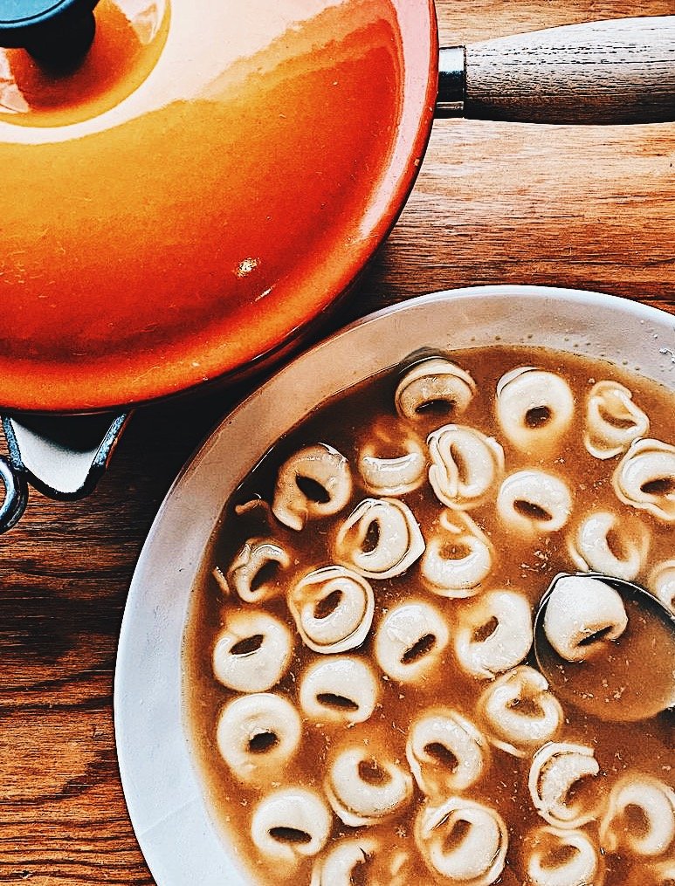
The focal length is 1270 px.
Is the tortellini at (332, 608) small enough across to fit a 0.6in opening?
No
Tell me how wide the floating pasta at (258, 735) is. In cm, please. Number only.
2.7
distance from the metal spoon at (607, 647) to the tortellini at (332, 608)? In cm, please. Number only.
8.7
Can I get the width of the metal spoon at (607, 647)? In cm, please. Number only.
4.3
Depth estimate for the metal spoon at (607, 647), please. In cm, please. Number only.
40.0
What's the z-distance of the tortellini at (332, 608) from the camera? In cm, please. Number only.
40.0
